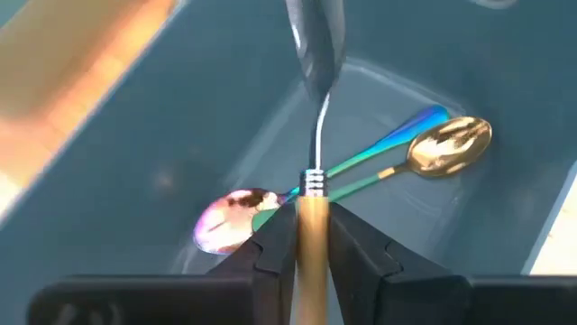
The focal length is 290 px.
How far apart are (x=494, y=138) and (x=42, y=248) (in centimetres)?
25.8

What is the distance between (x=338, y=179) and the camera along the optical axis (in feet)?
0.713

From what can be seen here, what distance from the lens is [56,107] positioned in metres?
0.276

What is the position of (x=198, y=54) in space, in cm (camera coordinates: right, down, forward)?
(-4.5, -5.6, 15.0)

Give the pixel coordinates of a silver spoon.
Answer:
(317, 41)

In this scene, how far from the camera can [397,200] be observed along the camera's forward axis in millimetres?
207

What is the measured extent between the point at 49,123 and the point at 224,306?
0.328 meters

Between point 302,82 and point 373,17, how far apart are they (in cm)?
7.1

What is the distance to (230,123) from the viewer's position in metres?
0.197

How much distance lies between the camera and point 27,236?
121 millimetres

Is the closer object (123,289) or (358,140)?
(123,289)

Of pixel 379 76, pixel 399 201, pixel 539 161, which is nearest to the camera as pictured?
pixel 539 161

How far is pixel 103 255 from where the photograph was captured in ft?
0.518

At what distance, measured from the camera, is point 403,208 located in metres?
0.205

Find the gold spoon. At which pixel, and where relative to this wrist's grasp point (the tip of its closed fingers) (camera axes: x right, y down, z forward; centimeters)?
(448, 143), offset (9.6, -3.2, 8.1)

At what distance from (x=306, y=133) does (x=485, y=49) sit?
0.125m

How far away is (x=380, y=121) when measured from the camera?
0.225m

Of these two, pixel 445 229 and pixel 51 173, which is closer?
pixel 51 173

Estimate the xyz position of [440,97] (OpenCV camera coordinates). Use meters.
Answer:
(0.115, -0.049, 0.216)
